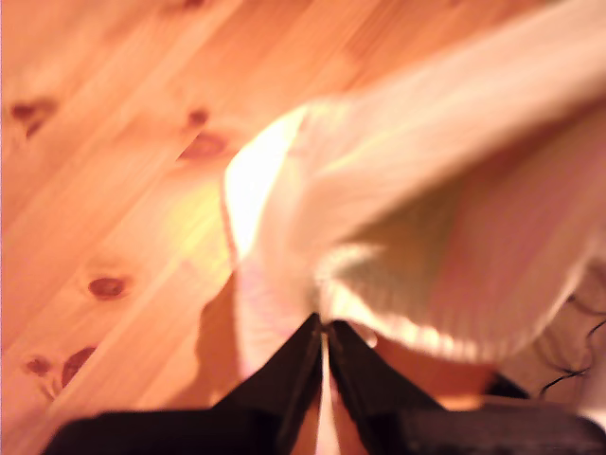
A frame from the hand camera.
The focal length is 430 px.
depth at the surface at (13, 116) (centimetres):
32.1
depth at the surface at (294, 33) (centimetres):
38.3
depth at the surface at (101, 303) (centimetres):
31.1
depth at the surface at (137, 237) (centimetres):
32.4
